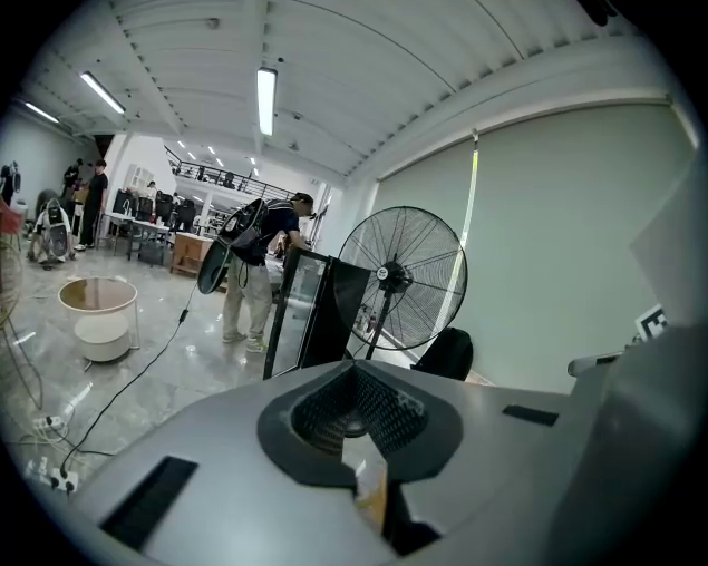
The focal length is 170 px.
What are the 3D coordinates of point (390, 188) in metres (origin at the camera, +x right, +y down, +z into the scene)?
(0.541, -1.380, 2.248)

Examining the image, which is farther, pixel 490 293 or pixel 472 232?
pixel 472 232

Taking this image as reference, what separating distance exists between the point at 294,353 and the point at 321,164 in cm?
358.7

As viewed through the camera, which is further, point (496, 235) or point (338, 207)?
point (338, 207)

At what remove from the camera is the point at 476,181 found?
1.072 metres

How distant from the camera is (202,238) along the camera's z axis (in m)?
2.327

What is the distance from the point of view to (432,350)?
1.006m

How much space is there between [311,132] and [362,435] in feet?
11.957

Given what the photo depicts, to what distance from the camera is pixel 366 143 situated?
217.7 cm

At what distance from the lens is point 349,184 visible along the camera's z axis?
3362 millimetres

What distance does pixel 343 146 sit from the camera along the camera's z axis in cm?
236.1

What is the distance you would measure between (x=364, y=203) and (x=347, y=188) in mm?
1092

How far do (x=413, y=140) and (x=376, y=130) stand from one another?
0.603m

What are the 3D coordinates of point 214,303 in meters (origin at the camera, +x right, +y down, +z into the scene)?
(-1.913, 0.288, 1.916)

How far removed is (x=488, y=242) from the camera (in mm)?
955

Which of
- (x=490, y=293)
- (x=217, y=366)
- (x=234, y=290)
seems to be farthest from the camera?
(x=234, y=290)

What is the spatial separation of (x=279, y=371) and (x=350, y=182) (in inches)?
142.79

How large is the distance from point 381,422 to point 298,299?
3.650 ft

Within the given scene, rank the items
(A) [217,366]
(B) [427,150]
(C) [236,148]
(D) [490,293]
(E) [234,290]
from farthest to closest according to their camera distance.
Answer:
1. (C) [236,148]
2. (B) [427,150]
3. (E) [234,290]
4. (A) [217,366]
5. (D) [490,293]

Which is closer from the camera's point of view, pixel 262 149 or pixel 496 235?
pixel 496 235

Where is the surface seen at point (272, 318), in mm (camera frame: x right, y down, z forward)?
(-1158, 503, 2235)

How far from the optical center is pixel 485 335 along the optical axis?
0.865 m

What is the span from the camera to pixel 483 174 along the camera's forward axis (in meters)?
1.018
